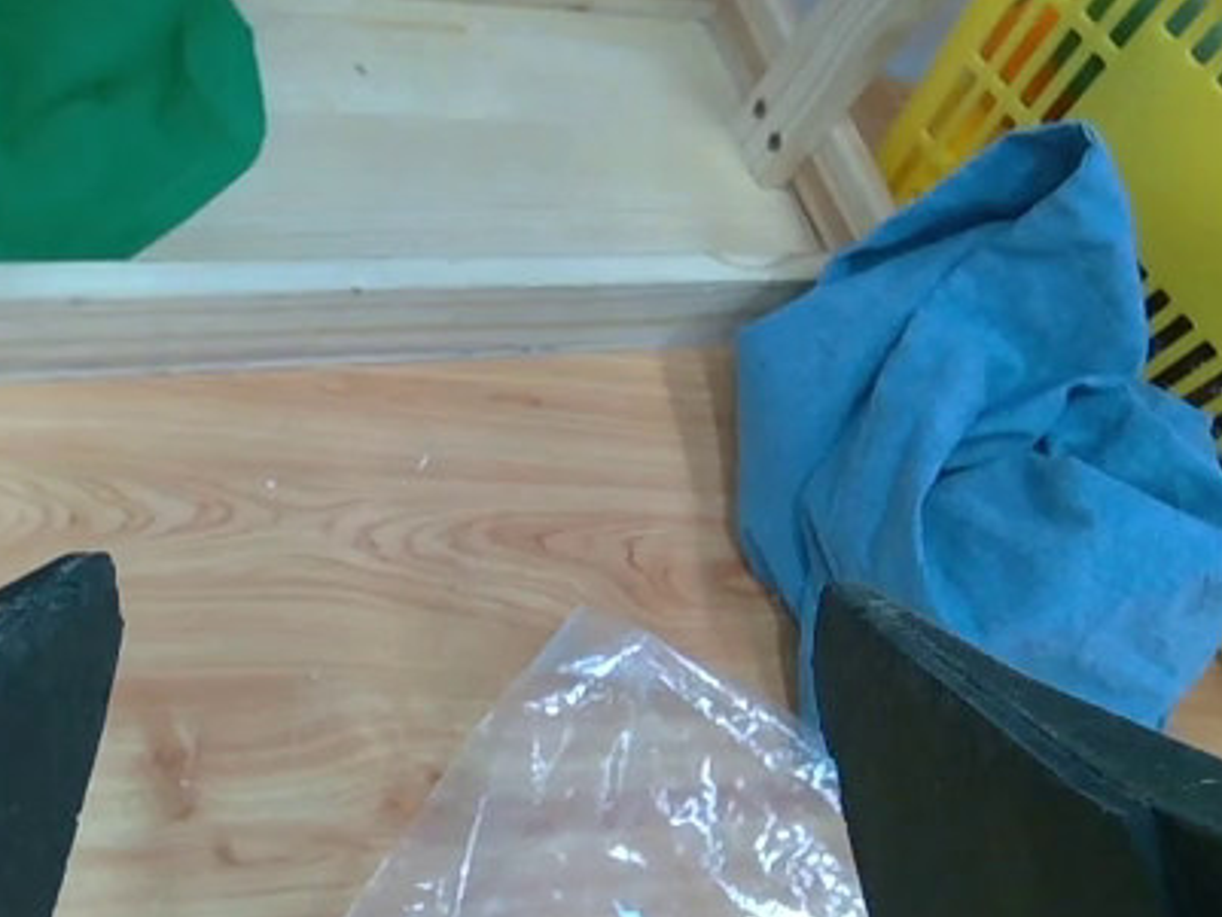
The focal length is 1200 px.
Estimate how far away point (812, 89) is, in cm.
59.4
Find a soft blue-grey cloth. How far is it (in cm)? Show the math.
Pixel: (958, 449)
Opposite edges: (778, 588), (1160, 392)
Apparent size = √((1160 - 778)² + (588 - 392)²) = 429 px
True size ≈ 16.1 cm
Depth = focal length × true size / apparent size = 1200 × 16.1 / 429 = 45.0 cm
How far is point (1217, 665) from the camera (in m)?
0.573
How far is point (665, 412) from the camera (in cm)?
54.3
